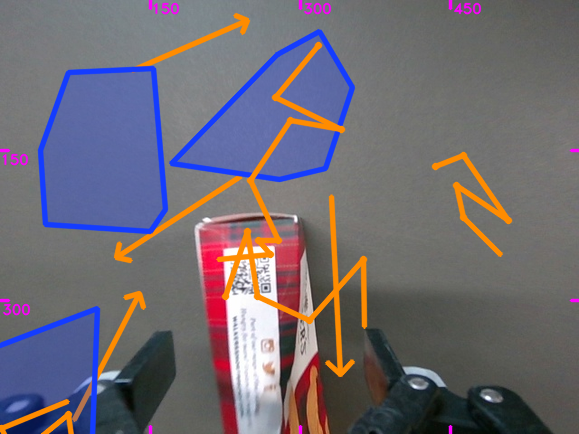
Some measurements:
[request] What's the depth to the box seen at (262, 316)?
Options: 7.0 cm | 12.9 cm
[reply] 12.9 cm
